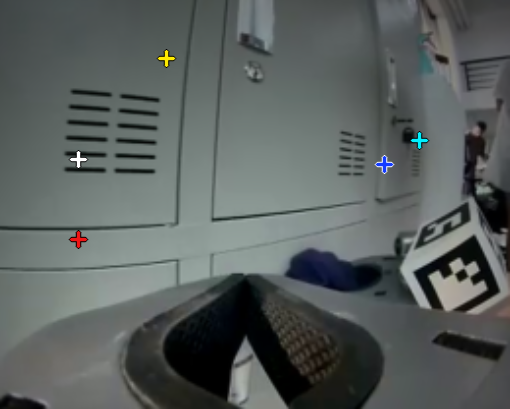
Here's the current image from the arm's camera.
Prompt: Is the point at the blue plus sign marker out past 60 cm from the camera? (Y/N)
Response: N

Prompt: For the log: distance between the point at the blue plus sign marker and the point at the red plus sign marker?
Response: 42.4 cm

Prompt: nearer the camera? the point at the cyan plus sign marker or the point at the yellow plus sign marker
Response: the point at the yellow plus sign marker

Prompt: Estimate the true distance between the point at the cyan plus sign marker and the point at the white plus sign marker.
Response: 65.6 cm

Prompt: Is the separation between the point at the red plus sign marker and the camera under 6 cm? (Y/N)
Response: N

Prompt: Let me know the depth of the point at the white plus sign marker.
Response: 12.0 cm

